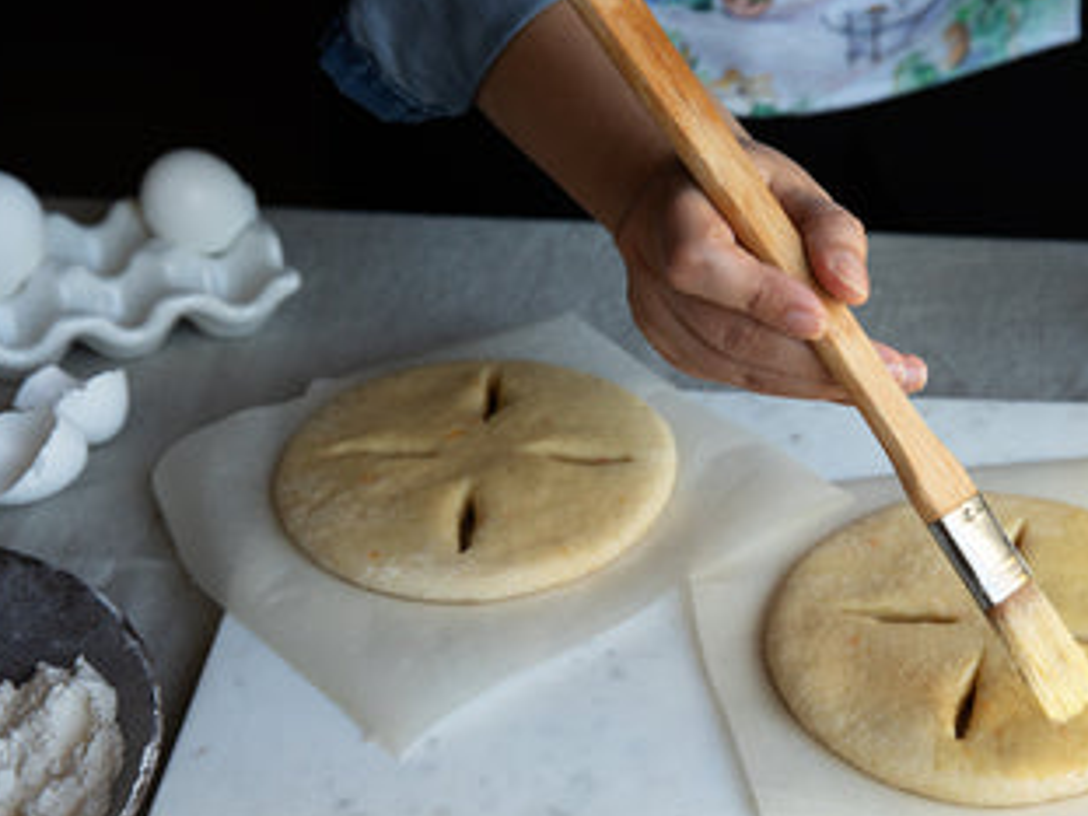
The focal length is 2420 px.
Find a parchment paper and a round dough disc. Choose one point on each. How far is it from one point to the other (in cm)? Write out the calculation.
Parchment paper: at (456, 642), depth ≈ 98.1 cm
Round dough disc: at (963, 681), depth ≈ 93.5 cm
Gap across the image ≈ 20.1 cm
Depth gap = 98.1 - 93.5 = 4.6 cm
Straight-line distance = √(gap across the image² + depth gap²) = √(20.1² + 4.6²) = 20.6 cm
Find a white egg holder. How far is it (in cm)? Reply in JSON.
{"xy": [113, 292], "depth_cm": 116.4}
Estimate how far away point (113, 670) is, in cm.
93.3
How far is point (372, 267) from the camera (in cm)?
123.1
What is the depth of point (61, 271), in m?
1.166
